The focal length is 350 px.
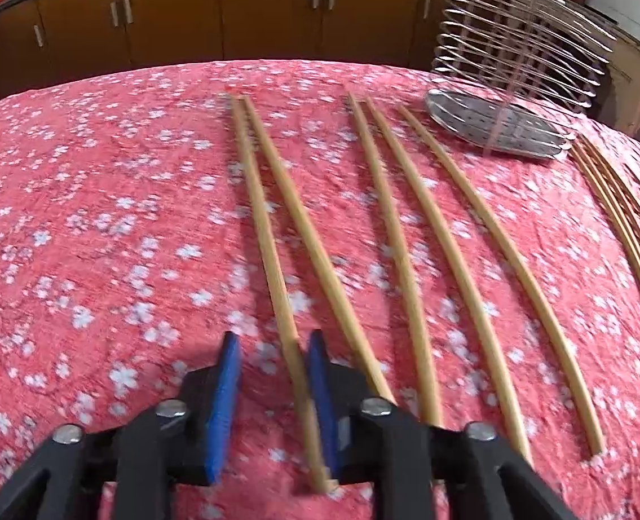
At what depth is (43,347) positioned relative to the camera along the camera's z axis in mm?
111

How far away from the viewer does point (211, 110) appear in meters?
0.230

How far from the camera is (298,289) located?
0.480 feet

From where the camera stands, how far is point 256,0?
0.980 meters

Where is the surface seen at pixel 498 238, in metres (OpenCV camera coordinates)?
(0.100, -0.011, 0.175)

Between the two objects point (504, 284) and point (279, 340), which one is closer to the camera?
point (279, 340)

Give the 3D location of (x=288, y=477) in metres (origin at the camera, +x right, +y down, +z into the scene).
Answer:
(-0.008, 0.073, 0.100)

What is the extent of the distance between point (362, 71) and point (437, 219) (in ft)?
0.660

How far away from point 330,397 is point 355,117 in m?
0.209

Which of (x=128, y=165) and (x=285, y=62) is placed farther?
(x=285, y=62)

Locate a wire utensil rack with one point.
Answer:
(519, 58)

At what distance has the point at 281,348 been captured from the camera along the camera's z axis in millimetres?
129

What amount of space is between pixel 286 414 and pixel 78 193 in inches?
6.73

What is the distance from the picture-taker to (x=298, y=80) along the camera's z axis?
27.2 centimetres

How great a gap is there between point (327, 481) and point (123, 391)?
0.081 metres

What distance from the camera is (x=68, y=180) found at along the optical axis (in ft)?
0.572

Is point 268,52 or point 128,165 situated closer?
point 128,165

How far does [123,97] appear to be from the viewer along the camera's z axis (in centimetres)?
24.1

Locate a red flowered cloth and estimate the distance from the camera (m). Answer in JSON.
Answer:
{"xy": [62, 238], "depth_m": 0.147}
